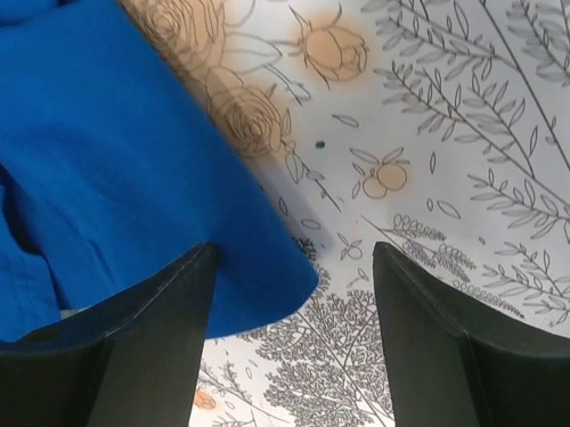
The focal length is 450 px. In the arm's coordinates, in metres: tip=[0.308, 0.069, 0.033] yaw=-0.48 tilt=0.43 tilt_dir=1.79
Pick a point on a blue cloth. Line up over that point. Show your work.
Blue cloth: pixel (82, 172)
Where the gripper would land: (309, 214)
Error right in the image ≈ -0.078 m
Error up in the image ≈ 0.018 m
Image right, in the arm's axes = (cos(yaw), sin(yaw)) = (cos(-0.48), sin(-0.48)) = (0.887, -0.462)
Image up, in the arm's axes = (-sin(yaw), cos(yaw)) = (0.462, 0.887)
Move = error right * image right + error up * image up = -0.078 * (0.887, -0.462) + 0.018 * (0.462, 0.887) = (-0.061, 0.052) m
Goal = tip + move = (0.308, 0.069) + (-0.061, 0.052) = (0.247, 0.121) m
Length of the move = sqrt((-0.061)^2 + 0.052^2) = 0.080 m
Already lined up (within 0.02 m)? 0.080 >= 0.02, so no
